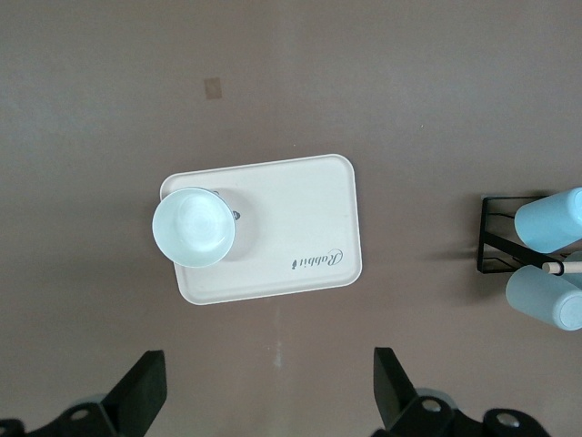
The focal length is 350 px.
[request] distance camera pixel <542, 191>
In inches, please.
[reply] about 23.0 in
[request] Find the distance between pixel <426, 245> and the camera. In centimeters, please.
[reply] about 59.5 cm
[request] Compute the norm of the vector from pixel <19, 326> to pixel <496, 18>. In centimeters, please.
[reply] about 91.2 cm
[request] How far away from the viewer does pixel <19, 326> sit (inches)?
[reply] about 23.4 in
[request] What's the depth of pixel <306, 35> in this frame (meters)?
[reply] about 0.518 m
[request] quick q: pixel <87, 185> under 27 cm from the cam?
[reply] no
